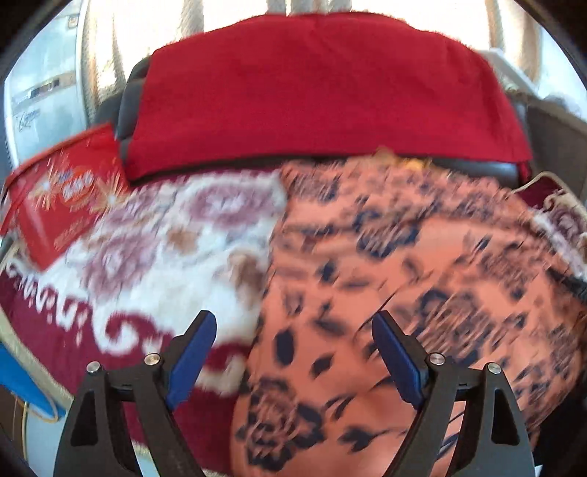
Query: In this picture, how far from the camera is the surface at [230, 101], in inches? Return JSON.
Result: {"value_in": 17.3}
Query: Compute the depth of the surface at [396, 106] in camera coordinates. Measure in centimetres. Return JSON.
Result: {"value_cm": 40.3}
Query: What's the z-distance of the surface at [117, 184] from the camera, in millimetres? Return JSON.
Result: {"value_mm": 373}
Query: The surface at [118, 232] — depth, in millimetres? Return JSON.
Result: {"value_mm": 268}
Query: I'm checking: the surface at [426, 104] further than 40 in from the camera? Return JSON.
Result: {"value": false}
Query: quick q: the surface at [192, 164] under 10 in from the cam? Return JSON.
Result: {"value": false}
